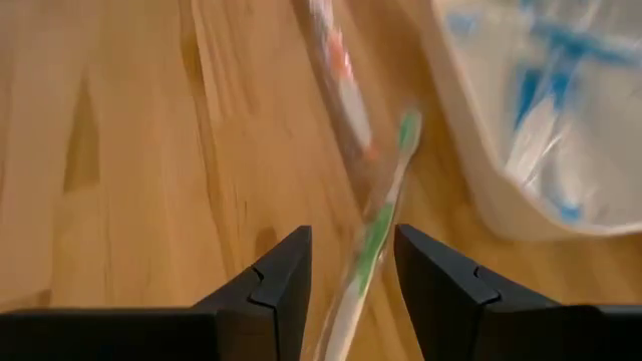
Depth aside, aligning with the toothbrush near (339, 325) needs a move of 0.4 centimetres to the left and 8.8 centimetres down.
The forward offset of the toothbrush near (339, 325) from the gripper's fingertips along the approach axis is 5.0 centimetres.
Measured left/right from the fingertips, the white bin near (516, 216) sits 9.0 centimetres to the right.
